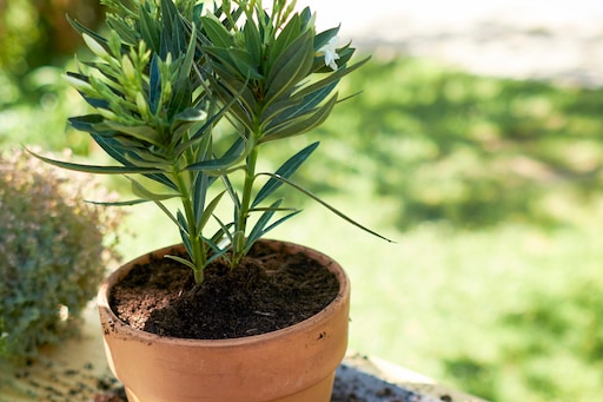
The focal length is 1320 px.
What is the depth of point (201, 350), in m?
0.773
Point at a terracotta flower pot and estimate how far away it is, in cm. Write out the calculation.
Position in the image: (231, 395)
Opposite edges: (130, 400), (330, 390)
Size in pixels = √((330 - 130)² + (400 - 390)²) = 200 px
True size ≈ 12.2 cm
Depth = focal length × true size / size in pixels = 1320 × 12.2 / 200 = 80.5 cm
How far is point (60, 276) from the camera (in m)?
0.997
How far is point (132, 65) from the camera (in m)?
0.740
